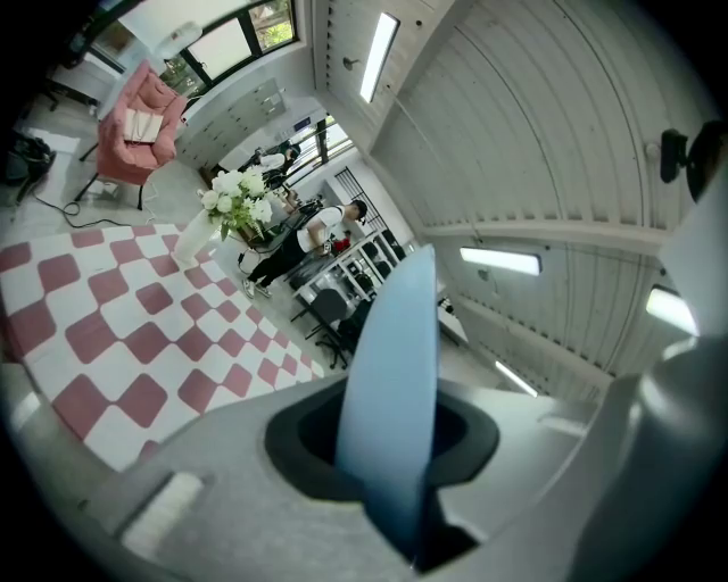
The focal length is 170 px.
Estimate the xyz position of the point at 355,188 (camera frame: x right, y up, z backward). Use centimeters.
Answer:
(-63.9, 369.2, -573.5)

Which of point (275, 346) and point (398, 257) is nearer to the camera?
point (275, 346)

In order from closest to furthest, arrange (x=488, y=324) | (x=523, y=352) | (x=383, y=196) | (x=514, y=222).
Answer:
(x=514, y=222)
(x=523, y=352)
(x=488, y=324)
(x=383, y=196)

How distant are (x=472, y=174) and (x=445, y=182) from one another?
53.1cm

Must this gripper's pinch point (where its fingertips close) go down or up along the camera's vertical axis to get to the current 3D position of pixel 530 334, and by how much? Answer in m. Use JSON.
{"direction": "down", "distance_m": 0.737}

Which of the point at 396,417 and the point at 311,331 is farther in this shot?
the point at 311,331

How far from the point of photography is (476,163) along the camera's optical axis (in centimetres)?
148.8

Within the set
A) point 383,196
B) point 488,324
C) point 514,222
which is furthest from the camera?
point 383,196

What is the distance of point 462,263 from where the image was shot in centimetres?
308.8

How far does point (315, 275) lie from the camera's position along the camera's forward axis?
2.678 m

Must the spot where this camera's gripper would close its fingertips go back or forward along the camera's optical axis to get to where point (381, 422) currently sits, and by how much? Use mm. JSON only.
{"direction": "back", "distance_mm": 44}

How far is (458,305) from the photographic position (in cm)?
384.9

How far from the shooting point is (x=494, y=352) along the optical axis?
3.764 metres

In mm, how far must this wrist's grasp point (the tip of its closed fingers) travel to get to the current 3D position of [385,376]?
35

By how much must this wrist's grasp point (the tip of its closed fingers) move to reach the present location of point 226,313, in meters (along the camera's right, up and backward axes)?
(-0.448, -0.020, -0.314)

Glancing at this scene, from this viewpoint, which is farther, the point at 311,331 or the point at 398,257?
the point at 398,257

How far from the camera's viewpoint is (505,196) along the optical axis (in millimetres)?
1463

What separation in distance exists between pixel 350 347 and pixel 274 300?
1.279m

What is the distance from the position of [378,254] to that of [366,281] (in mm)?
527

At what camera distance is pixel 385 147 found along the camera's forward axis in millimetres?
2564

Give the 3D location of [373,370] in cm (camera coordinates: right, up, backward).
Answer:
(0.0, -4.0, -8.0)

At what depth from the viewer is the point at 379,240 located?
2.919 meters

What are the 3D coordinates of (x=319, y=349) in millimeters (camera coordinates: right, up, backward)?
(-764, -864, -2300)

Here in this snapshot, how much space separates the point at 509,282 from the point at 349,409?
9.939ft

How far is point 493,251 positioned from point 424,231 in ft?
5.840

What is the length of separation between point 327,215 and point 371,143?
6.657ft

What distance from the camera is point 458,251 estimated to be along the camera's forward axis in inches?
115.91
